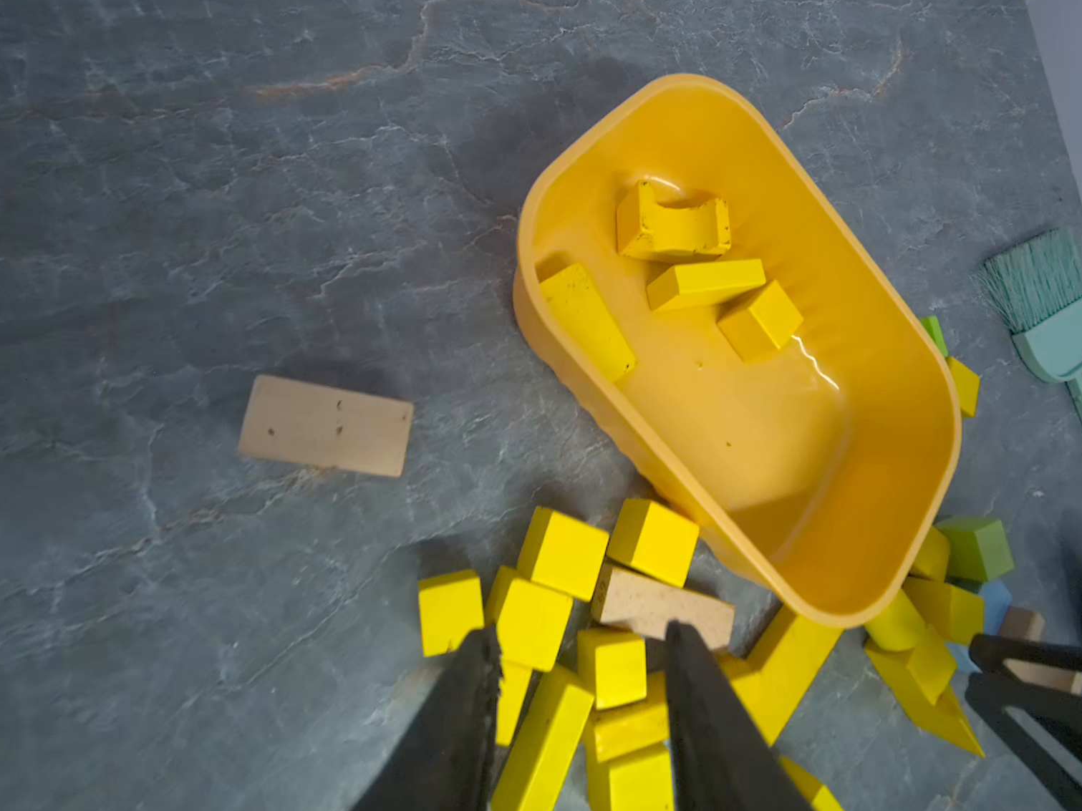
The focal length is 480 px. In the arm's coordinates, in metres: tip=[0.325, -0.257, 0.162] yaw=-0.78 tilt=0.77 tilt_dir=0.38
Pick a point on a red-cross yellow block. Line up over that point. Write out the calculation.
Red-cross yellow block: at (448, 595)
Where the gripper would land: (467, 569)
Offset right in the image ≈ -0.009 m
Offset up in the image ≈ -0.008 m
Image right, in the arm's axes = (cos(yaw), sin(yaw)) = (cos(-0.78), sin(-0.78)) = (0.711, -0.703)
Image up, in the arm's axes = (-sin(yaw), cos(yaw)) = (0.703, 0.711)
Move = offset right × image right + offset up × image up = -0.009 × (0.711, -0.703) + (-0.008) × (0.703, 0.711) = (-0.012, 0.001) m
New position = tip + move = (0.325, -0.257) + (-0.012, 0.001) = (0.313, -0.256) m
Distance to move = √((-0.012)² + 0.001²) = 0.012 m
Lined up before the move (within 0.02 m)? 0.012 < 0.02, so yes
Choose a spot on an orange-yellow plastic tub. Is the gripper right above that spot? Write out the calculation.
Orange-yellow plastic tub: at (802, 449)
Where the gripper would land: (467, 569)
Offset right in the image ≈ 0.205 m
Offset up in the image ≈ 0.055 m
Image right, in the arm's axes = (cos(yaw), sin(yaw)) = (cos(-0.78), sin(-0.78)) = (0.711, -0.703)
Image up, in the arm's axes = (-sin(yaw), cos(yaw)) = (0.703, 0.711)
Move = offset right × image right + offset up × image up = 0.205 × (0.711, -0.703) + 0.055 × (0.703, 0.711) = (0.184, -0.105) m
New position = tip + move = (0.325, -0.257) + (0.184, -0.105) = (0.509, -0.362) m
Distance to move = √(0.184² + (-0.105)²) = 0.212 m
Lined up (within 0.02 m)? 0.212 ≥ 0.02, so no
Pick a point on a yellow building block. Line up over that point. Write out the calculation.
Yellow building block: at (654, 536)
Where the gripper would land: (467, 569)
Offset right in the image ≈ 0.084 m
Offset up in the image ≈ 0.012 m
Image right, in the arm's axes = (cos(yaw), sin(yaw)) = (cos(-0.78), sin(-0.78)) = (0.711, -0.703)
Image up, in the arm's axes = (-sin(yaw), cos(yaw)) = (0.703, 0.711)
Move = offset right × image right + offset up × image up = 0.084 × (0.711, -0.703) + 0.012 × (0.703, 0.711) = (0.068, -0.051) m
New position = tip + move = (0.325, -0.257) + (0.068, -0.051) = (0.393, -0.308) m
Distance to move = √(0.068² + (-0.051)²) = 0.085 m
Lined up before the move (within 0.02 m)? 0.085 ≥ 0.02, so no
